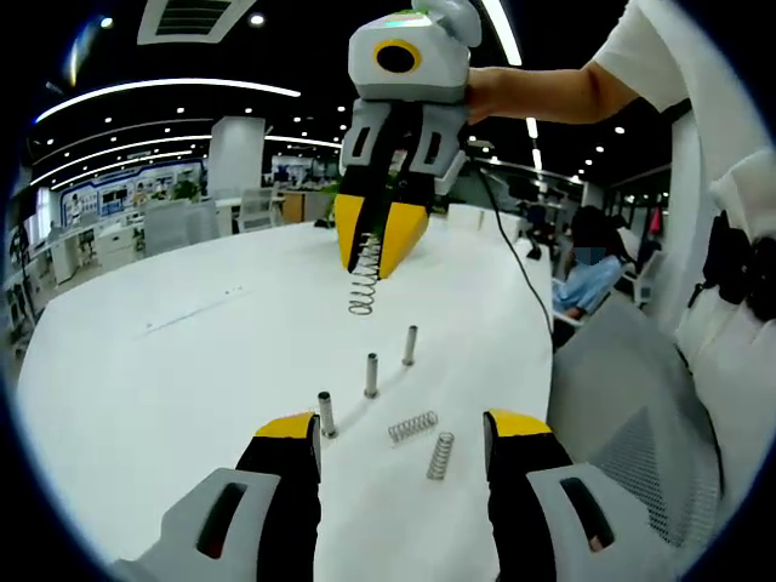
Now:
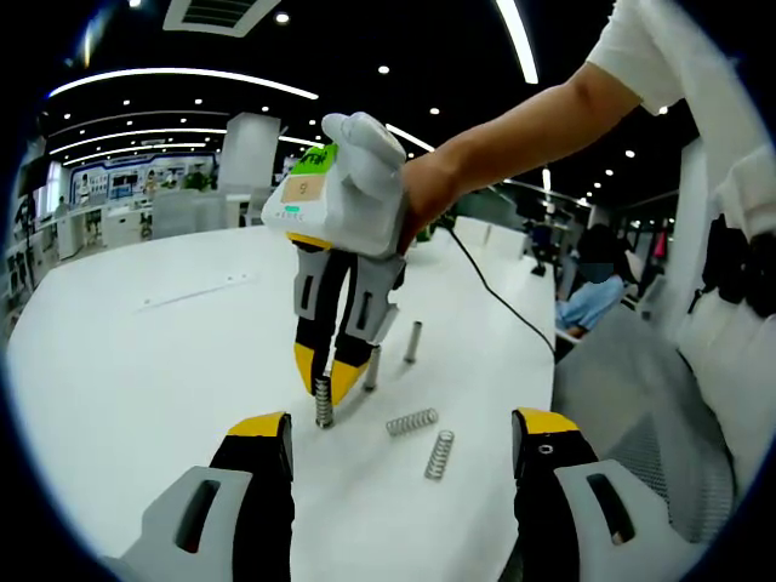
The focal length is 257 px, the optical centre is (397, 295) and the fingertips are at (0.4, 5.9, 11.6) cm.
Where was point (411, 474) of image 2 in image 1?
[414, 476]
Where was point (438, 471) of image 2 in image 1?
[440, 471]
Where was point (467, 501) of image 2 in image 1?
[468, 499]
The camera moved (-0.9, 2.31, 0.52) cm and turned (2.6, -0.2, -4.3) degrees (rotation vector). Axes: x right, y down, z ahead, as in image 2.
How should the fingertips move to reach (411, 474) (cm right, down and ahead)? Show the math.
Match in image 1: (414, 476)
Lens distortion: too large to triangulate
Depth by eye ≈ 18.4 cm
Right of the camera ≈ 1.2 cm
Down from the camera ≈ 15.6 cm
Offset = (right, down, depth) − fingertips = (1.2, 15.6, 18.4) − (0.4, 5.9, 11.6) = (0.8, 9.7, 6.8) cm
Between the fingers? no
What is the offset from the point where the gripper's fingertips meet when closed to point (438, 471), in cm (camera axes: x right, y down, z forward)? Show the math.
Match in image 1: (440, 471)
Lens distortion: too large to triangulate
Depth by eye ≈ 18.7 cm
Right of the camera ≈ 3.6 cm
Down from the camera ≈ 15.6 cm
Offset = (right, down, depth) − fingertips = (3.6, 15.6, 18.7) − (0.4, 5.9, 11.6) = (3.2, 9.7, 7.1) cm
Between the fingers? no
